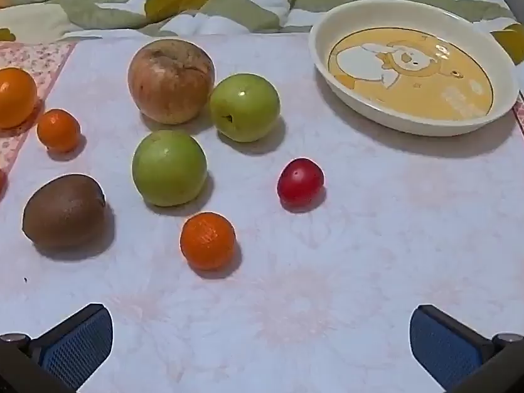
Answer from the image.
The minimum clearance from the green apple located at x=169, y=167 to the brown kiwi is 2.3 centimetres.
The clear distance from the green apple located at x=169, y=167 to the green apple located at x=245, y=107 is 4.2 centimetres.
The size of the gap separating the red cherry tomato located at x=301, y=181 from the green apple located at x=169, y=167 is 5.0 centimetres.
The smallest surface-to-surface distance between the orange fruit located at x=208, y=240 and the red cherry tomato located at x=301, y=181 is 4.8 centimetres.
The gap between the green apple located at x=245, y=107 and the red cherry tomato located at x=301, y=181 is 3.9 centimetres.
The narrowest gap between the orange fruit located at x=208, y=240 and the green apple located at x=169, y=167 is 2.4 centimetres.
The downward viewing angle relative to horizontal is 52 degrees.
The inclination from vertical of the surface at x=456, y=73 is 88 degrees.
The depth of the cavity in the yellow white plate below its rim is 2.9 centimetres.
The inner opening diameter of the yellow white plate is 19.0 centimetres.
